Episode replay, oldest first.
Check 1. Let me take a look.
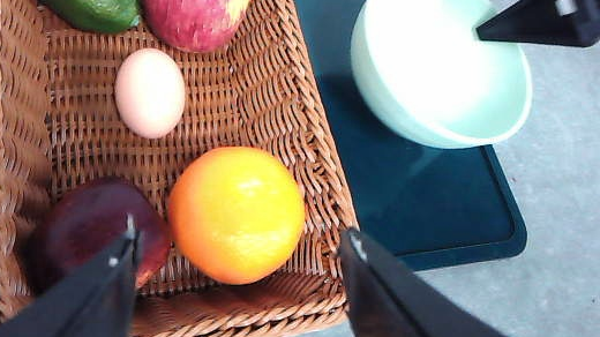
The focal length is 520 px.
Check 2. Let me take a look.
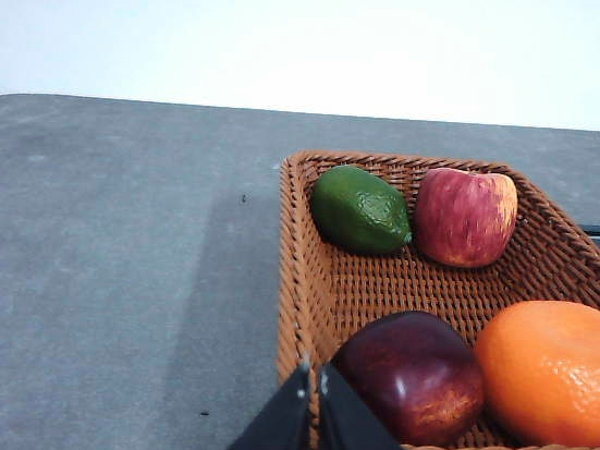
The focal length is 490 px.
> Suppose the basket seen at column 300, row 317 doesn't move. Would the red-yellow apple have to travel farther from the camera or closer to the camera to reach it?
closer
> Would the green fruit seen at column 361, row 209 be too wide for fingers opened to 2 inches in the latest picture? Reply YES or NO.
YES
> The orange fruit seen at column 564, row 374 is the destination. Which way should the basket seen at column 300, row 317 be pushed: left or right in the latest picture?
right
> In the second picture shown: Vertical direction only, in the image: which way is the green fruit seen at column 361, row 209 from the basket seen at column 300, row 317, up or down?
up
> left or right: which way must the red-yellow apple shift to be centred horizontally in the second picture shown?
left
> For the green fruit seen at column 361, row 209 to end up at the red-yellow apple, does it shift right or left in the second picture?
right
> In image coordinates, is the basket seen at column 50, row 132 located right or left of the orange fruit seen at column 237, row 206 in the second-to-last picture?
left
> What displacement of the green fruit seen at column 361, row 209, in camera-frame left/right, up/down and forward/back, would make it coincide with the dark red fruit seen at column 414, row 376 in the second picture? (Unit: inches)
0.3 inches to the right, 3.2 inches down, 5.9 inches back
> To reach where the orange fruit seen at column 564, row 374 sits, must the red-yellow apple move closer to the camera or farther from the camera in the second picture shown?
closer
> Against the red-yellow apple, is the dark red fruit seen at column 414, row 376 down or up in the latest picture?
down
